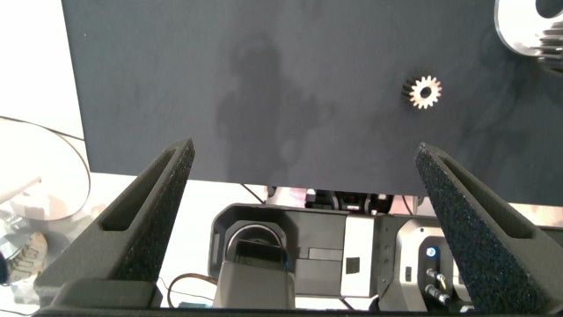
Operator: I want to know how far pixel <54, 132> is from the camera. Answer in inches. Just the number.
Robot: 46.8
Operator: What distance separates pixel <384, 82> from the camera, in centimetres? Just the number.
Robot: 38.3
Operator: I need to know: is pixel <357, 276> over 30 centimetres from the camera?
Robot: Yes.
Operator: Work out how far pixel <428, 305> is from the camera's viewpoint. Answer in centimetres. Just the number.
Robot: 50.1
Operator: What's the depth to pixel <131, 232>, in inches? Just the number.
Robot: 2.9
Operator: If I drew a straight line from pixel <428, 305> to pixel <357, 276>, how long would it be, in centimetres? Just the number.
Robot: 13.8
